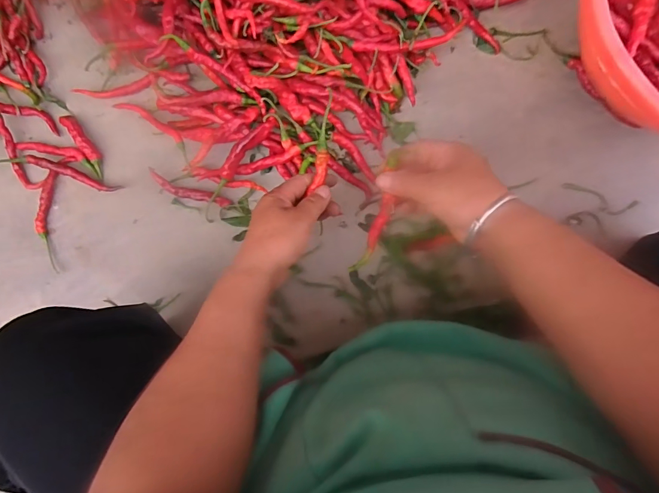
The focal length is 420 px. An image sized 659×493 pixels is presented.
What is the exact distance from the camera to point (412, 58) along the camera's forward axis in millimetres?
522

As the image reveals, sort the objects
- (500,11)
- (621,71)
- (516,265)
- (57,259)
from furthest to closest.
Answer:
1. (500,11)
2. (57,259)
3. (621,71)
4. (516,265)

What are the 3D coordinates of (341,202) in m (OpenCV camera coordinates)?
(0.013, -0.054, 0.531)

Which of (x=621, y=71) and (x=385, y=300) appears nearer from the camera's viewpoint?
(x=621, y=71)

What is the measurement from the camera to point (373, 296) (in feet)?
1.73

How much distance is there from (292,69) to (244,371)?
0.35m

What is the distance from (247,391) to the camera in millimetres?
301

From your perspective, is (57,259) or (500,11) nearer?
(57,259)

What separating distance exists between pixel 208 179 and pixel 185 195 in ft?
0.12

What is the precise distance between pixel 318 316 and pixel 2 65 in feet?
1.75

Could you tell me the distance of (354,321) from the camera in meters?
0.52

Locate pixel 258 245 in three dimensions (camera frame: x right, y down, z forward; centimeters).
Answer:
(-6.0, 0.0, 33.8)

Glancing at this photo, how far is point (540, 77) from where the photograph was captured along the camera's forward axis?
0.56 metres

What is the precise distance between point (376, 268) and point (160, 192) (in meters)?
0.29

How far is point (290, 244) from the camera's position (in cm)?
35.3

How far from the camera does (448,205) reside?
1.169 feet

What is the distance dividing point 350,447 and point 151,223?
0.38 metres

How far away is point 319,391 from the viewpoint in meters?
0.34

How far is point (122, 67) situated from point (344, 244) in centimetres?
36.8

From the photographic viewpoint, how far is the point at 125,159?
51.9 centimetres

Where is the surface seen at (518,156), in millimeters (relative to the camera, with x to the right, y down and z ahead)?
(229, -109, 545)

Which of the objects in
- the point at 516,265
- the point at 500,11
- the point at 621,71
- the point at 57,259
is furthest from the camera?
the point at 500,11

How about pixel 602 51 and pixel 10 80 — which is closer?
pixel 602 51
